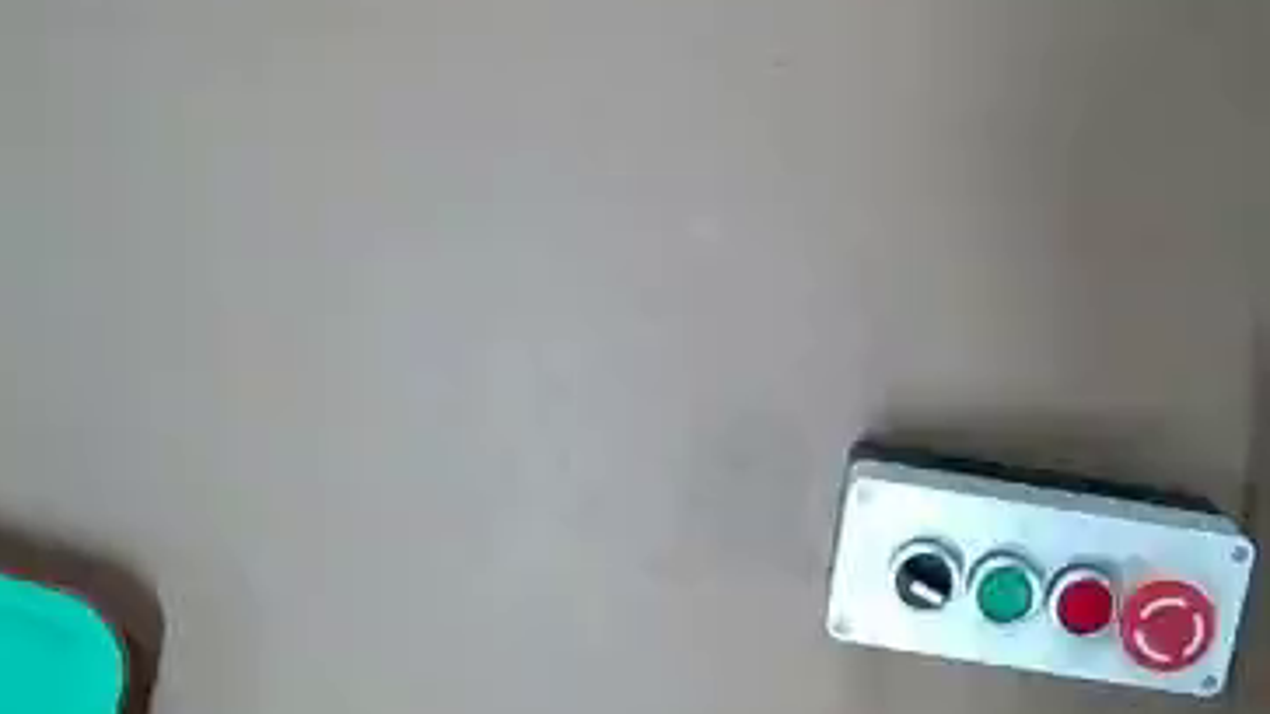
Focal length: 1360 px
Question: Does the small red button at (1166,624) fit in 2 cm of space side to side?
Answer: Nope

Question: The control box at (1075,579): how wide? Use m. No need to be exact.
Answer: Somewhere near 0.08 m.

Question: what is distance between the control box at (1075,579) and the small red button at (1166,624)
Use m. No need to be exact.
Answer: It's about 0.04 m.

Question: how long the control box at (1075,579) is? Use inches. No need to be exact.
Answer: 7 in end to end.

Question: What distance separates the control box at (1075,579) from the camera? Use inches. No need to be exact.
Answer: 22 in.

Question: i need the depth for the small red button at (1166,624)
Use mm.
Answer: 554 mm from the camera.

